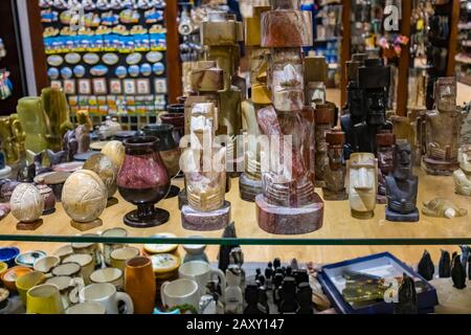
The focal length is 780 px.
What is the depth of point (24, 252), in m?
1.869
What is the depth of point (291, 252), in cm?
182.7
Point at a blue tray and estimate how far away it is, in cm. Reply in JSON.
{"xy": [376, 269], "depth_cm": 175.1}
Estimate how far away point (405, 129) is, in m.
1.560
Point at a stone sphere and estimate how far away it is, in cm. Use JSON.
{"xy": [84, 196], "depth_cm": 136.7}
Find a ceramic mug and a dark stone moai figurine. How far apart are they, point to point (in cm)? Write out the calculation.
Ceramic mug: pixel (107, 297), depth ≈ 159.2 cm
Dark stone moai figurine: pixel (402, 186), depth ≈ 136.6 cm
Gap in the image plane ≈ 60.0 cm
Depth gap = 159.2 - 136.6 = 22.6 cm
Straight-line distance = √(gap in the image plane² + depth gap²) = √(60.0² + 22.6²) = 64.1 cm
